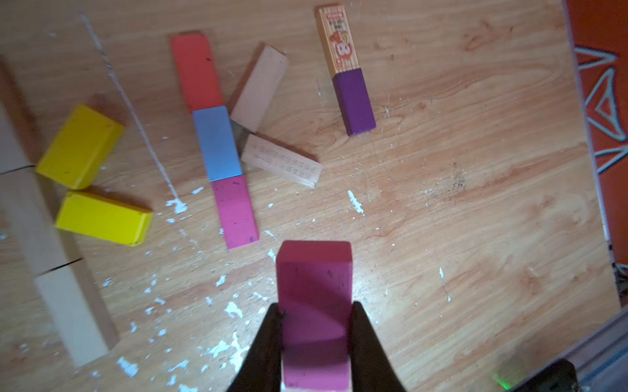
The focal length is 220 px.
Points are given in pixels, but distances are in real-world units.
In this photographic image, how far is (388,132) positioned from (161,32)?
0.783 feet

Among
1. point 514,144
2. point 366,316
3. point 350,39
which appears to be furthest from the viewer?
point 514,144

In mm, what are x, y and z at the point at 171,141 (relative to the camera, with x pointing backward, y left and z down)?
(-201, 134, -41)

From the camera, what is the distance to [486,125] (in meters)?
0.282

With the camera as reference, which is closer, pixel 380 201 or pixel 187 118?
pixel 187 118

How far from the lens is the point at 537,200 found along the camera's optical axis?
0.997ft

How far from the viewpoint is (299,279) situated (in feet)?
0.264

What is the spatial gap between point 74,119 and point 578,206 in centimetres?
59.9

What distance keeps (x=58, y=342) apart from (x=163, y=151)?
17.3cm

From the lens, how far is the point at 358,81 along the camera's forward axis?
22.8 cm

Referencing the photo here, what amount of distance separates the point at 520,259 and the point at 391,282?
195 mm

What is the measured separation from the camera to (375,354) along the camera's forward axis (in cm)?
6.7

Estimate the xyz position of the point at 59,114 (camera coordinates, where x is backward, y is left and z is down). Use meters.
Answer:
(-0.182, 0.214, -0.058)

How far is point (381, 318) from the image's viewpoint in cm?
25.2

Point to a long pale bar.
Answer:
(51, 271)

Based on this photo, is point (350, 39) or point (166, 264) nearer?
point (166, 264)

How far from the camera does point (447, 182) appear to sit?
0.884 feet

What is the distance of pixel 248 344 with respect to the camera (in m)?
0.219
